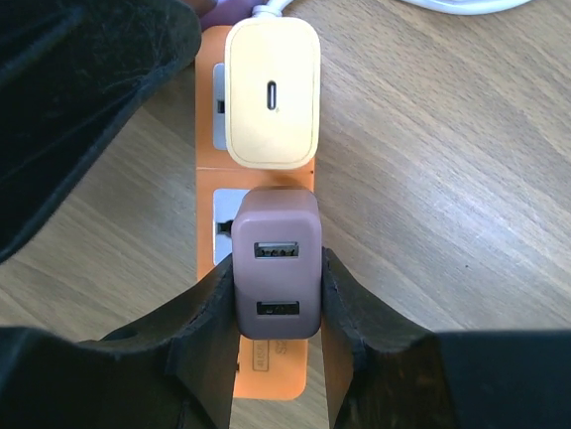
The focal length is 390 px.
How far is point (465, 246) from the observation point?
6.93 inches

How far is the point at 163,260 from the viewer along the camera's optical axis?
7.55 inches

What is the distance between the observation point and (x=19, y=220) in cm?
6.9

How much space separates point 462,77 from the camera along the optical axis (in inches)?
6.36

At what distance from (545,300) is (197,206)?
162 mm

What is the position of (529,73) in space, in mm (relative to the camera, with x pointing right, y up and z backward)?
(102, 59, -159)

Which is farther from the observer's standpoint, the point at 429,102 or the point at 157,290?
the point at 157,290

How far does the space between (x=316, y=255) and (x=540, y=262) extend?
12.3cm

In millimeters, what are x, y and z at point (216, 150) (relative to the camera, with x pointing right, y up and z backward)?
(-26, 24, -146)

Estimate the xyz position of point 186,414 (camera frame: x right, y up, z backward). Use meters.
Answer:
(-0.019, -0.038, -0.074)

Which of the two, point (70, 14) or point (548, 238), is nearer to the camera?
point (70, 14)

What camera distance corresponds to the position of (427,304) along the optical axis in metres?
0.183

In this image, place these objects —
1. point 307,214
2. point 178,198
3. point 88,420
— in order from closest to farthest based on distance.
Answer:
point 88,420 < point 307,214 < point 178,198

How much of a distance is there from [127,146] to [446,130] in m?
0.144

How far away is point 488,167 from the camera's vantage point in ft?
0.551

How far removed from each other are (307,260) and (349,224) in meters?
0.070

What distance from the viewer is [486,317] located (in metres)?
0.182

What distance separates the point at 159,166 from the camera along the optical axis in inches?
7.18

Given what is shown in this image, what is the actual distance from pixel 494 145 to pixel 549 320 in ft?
0.284

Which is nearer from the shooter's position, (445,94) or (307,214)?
(307,214)

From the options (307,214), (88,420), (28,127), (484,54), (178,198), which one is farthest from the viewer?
(178,198)

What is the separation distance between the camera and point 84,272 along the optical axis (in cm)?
19.7
